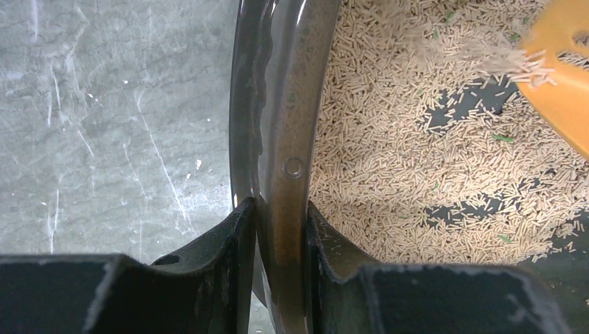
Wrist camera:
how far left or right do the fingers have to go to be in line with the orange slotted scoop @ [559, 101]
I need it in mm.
Maybe 182 millimetres to the right.
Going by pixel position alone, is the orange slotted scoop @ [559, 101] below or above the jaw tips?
In the picture, the orange slotted scoop @ [559, 101] is above the jaw tips.
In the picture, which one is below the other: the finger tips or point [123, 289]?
In the picture, point [123, 289] is below the finger tips.
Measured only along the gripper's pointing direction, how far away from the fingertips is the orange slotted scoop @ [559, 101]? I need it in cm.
Estimated 8.0 centimetres.
